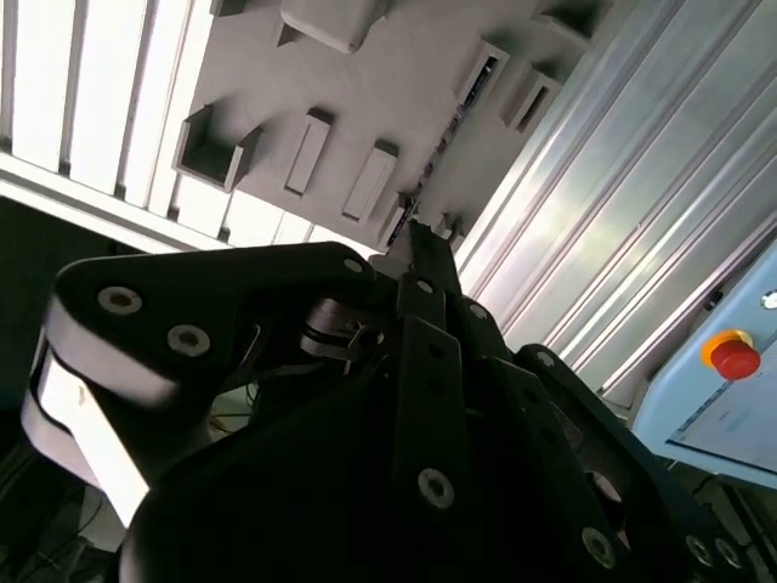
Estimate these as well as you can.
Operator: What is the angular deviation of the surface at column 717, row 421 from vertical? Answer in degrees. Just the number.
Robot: 86
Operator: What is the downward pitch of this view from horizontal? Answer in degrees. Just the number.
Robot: 57
